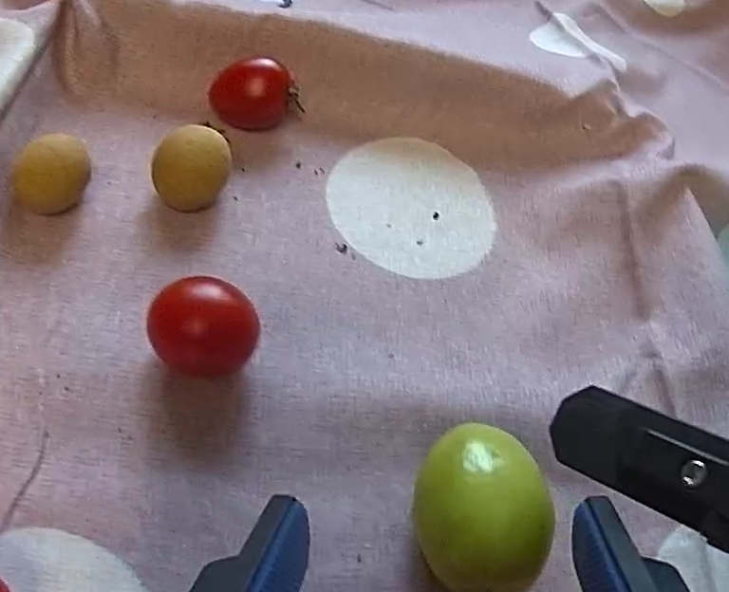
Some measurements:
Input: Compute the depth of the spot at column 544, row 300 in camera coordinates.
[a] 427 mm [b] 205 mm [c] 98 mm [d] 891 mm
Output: [b]
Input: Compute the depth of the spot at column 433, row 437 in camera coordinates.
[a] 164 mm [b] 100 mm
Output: [a]
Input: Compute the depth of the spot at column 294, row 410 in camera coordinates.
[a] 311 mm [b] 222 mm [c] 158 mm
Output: [c]
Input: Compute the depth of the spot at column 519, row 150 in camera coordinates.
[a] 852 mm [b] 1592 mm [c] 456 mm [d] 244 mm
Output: [d]
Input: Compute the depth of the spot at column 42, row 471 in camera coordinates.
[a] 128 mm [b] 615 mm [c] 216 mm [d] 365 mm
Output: [a]
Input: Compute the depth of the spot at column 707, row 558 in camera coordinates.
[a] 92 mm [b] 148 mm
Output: [b]
